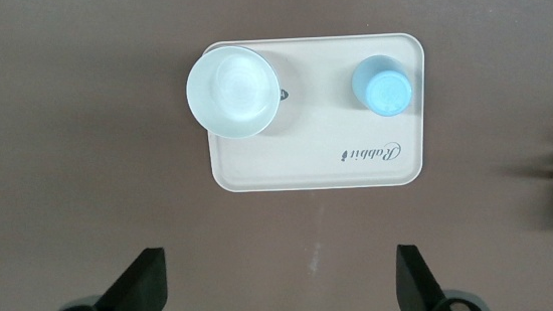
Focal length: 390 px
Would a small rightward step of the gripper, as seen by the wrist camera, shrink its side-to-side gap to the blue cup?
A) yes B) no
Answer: A
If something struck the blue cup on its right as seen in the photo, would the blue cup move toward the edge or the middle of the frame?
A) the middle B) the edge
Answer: A
